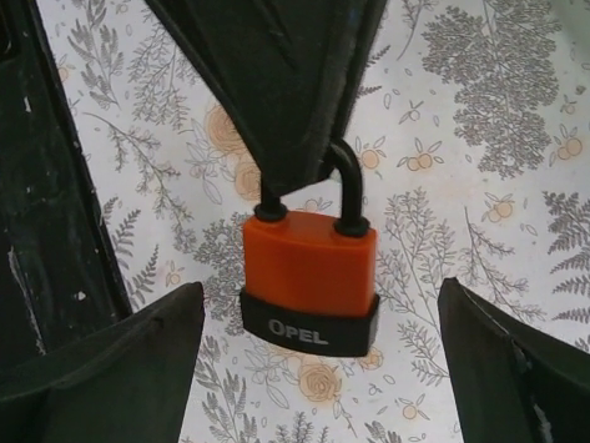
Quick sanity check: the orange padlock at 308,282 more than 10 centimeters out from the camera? Yes
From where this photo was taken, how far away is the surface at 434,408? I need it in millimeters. 321
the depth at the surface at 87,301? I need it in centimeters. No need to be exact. 37
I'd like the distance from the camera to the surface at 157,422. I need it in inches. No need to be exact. 4
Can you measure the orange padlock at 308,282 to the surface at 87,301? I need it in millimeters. 278
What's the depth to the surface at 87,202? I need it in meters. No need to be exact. 0.37
